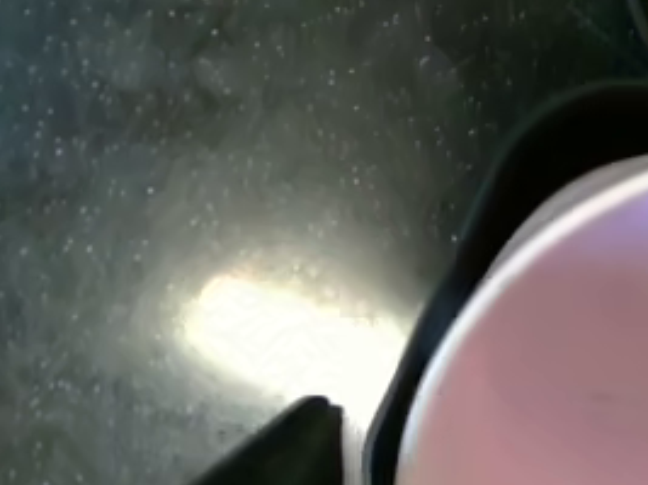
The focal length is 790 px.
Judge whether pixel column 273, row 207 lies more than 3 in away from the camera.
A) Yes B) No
A
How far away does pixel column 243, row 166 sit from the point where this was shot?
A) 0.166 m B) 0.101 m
A
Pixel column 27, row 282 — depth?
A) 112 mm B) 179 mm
B
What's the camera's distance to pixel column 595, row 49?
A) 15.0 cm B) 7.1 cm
A
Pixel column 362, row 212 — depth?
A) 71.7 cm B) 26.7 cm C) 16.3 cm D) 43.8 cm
C
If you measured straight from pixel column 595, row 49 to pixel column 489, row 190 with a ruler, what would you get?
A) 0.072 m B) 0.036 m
B
